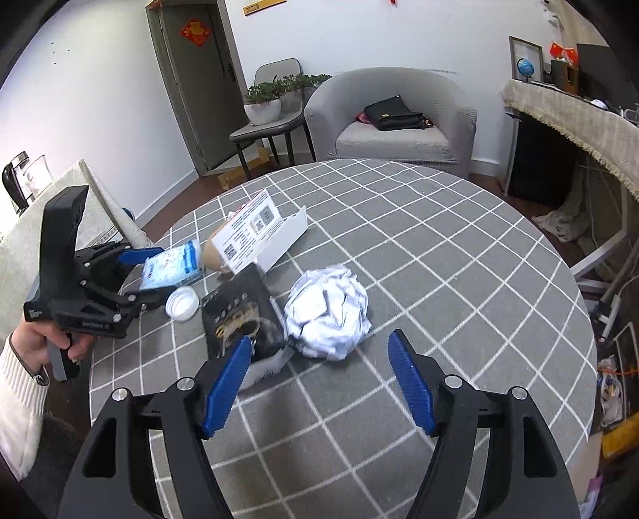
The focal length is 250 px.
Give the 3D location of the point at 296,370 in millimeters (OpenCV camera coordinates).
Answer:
(-14, 62, 140)

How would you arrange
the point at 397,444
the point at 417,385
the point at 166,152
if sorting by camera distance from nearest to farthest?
1. the point at 417,385
2. the point at 397,444
3. the point at 166,152

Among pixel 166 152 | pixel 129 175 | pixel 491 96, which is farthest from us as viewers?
pixel 166 152

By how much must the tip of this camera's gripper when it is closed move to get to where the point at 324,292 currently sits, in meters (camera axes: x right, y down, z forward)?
(0.002, -0.024, 0.001)

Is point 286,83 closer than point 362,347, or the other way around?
point 362,347

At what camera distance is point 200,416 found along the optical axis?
0.06 m

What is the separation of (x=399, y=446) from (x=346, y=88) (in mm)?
1383

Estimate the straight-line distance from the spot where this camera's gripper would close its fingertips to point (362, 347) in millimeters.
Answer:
31

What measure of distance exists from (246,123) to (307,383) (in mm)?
3074

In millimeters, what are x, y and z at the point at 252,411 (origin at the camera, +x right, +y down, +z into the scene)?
(-39, 84, 124)

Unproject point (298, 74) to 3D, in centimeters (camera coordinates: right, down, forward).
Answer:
(-11.4, -111.6, 108.1)

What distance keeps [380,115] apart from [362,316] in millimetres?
1163

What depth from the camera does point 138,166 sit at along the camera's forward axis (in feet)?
4.95

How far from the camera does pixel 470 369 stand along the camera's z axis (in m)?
0.12

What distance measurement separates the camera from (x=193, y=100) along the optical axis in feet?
5.70

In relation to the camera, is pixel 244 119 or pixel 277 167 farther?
pixel 244 119

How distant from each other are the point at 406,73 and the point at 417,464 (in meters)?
1.53

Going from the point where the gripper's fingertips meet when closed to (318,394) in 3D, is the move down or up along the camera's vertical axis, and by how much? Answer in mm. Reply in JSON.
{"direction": "down", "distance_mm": 35}

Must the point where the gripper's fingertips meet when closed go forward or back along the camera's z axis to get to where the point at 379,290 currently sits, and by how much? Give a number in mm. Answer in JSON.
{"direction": "forward", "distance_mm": 42}

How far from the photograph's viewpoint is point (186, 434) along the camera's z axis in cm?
4.6

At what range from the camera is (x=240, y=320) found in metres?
0.14

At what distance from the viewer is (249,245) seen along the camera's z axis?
208mm

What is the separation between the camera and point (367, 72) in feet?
3.36

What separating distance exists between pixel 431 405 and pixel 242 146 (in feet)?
9.81

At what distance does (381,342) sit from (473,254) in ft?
0.37

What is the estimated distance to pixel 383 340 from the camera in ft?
0.47

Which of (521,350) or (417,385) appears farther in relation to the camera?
(521,350)
